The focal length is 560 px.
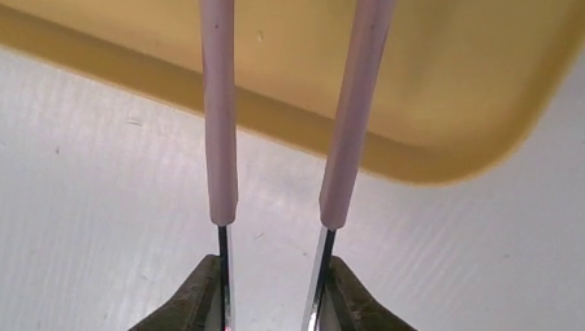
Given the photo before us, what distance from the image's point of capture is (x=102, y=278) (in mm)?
242

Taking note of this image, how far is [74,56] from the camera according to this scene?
19.1 centimetres

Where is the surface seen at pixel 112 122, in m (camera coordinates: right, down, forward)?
(-0.067, -0.016, 0.207)

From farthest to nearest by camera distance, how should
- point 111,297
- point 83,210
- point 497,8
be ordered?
1. point 111,297
2. point 83,210
3. point 497,8

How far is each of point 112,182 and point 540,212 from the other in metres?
0.164

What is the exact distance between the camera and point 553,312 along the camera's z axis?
0.758 ft

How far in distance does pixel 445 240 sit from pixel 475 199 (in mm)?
21

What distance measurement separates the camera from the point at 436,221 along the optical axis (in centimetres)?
21.5

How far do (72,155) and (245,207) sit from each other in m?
0.070

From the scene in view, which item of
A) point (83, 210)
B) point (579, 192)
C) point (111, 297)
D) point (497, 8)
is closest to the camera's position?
point (497, 8)

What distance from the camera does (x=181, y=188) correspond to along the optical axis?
0.218 m

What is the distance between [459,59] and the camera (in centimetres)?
18.6

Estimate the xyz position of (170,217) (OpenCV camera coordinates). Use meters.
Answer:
(-0.049, 0.021, 0.224)

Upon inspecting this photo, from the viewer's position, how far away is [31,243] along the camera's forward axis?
236mm

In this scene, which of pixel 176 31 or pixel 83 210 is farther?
pixel 83 210

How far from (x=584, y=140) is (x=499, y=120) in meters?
0.032

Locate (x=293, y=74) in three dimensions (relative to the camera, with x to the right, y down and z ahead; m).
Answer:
(0.000, -0.031, 0.193)

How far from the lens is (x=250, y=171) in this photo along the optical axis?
0.212 metres

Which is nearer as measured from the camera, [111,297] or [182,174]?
[182,174]

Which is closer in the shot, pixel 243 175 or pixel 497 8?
pixel 497 8

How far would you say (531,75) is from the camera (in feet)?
0.609

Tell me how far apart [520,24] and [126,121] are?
0.138 meters

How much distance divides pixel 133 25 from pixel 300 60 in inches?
2.26
